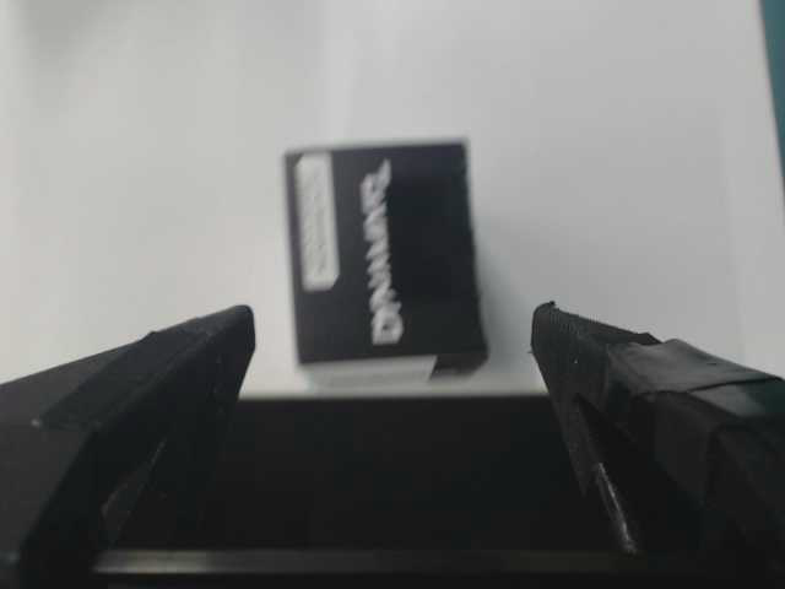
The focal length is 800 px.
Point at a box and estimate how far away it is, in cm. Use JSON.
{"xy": [380, 215], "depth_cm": 20.3}
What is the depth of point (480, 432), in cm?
25.3
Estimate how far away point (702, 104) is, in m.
0.268
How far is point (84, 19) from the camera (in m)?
0.277
